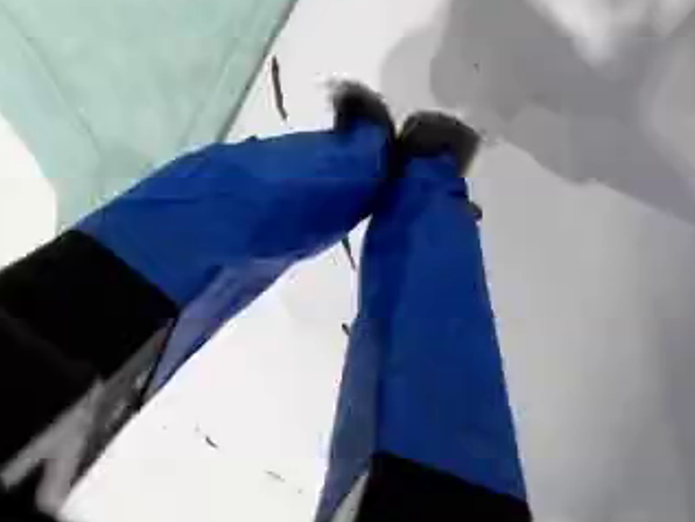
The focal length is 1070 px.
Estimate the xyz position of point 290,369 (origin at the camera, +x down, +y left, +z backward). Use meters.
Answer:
(0.024, 0.012, -0.234)

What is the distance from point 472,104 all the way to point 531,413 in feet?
0.185

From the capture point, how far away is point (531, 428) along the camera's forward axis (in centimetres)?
19.3

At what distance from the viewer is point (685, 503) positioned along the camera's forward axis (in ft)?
0.573

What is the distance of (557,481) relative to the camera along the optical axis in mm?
192

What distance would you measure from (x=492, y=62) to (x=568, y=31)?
0.62 inches

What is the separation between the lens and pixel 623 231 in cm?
17.1

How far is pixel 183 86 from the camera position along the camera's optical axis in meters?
0.237

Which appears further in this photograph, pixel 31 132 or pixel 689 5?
pixel 31 132

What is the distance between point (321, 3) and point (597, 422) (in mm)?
93

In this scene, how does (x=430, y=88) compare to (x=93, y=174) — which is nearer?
(x=430, y=88)

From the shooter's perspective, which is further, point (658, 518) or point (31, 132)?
point (31, 132)

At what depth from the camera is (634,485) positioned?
0.593ft

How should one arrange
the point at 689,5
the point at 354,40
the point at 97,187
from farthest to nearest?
the point at 97,187 > the point at 354,40 > the point at 689,5

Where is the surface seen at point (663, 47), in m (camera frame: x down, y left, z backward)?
(-0.032, -0.047, -0.158)

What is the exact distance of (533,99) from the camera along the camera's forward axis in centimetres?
17.6

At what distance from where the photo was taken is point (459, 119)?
0.187 metres

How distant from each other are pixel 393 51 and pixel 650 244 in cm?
5.9

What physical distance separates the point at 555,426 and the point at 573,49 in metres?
0.066

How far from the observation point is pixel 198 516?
272mm

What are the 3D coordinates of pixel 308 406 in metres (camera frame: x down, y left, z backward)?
(0.031, 0.008, -0.232)

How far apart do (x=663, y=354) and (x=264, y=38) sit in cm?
10.1

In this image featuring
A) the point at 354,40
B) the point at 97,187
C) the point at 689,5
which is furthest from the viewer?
the point at 97,187
